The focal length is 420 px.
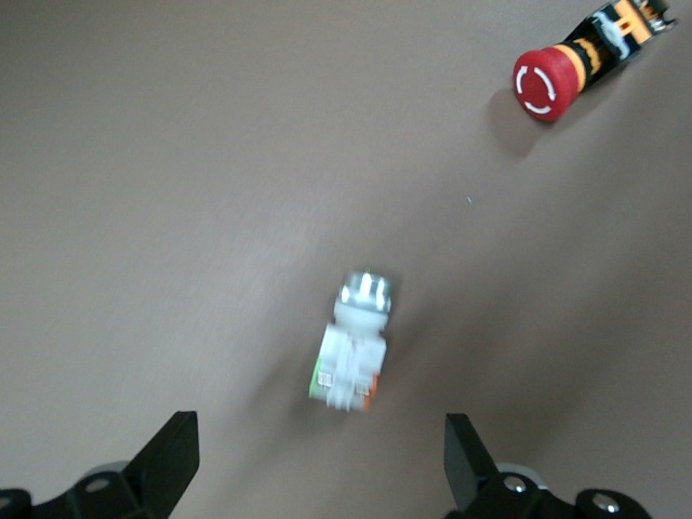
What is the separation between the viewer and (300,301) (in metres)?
0.235

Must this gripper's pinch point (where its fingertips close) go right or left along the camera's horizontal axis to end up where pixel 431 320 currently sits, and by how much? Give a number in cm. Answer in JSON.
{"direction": "right", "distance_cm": 5.7}

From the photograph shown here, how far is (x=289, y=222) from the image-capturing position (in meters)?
0.237

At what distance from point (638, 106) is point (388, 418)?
0.233 metres

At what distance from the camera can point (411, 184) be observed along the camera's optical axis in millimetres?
240

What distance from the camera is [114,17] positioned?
23.8cm

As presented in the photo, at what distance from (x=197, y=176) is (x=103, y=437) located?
15.4 cm

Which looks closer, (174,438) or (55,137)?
(174,438)

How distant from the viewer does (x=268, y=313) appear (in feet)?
0.769

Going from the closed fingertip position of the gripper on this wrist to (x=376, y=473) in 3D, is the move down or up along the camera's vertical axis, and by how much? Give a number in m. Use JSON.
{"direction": "down", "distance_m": 0.055}

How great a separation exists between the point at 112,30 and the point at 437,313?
0.245 meters

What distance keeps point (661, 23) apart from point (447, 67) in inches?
4.57

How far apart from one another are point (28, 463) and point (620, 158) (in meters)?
0.375

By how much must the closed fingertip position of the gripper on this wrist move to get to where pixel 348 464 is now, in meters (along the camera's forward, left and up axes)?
(0.069, -0.010, -0.050)

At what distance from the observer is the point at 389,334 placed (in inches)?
9.29

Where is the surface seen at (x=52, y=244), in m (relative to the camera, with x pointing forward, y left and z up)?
(0.232, 0.166, 0.011)

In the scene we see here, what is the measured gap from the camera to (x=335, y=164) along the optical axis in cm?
23.9

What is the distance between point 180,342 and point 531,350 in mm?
198

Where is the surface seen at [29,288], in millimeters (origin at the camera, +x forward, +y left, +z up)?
(231, 178, -13)

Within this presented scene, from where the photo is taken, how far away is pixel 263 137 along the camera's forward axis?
238mm

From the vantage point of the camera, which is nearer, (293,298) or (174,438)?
(174,438)

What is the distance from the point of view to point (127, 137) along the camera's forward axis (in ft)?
0.773

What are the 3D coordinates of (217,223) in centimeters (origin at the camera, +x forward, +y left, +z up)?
(23.6, 7.4, 2.3)

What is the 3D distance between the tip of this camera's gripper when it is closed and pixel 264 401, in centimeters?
7.9
